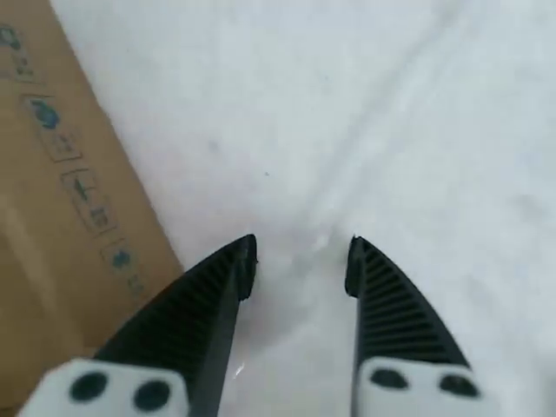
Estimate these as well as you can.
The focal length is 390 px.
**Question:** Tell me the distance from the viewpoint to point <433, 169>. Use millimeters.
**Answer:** 140 millimeters

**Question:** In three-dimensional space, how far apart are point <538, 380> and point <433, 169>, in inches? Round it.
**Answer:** 4 inches

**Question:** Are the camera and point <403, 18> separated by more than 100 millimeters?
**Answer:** yes

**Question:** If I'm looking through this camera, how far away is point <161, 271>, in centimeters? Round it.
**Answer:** 15 centimeters

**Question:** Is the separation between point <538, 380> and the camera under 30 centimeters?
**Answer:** yes

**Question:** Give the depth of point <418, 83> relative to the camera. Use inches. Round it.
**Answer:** 5 inches

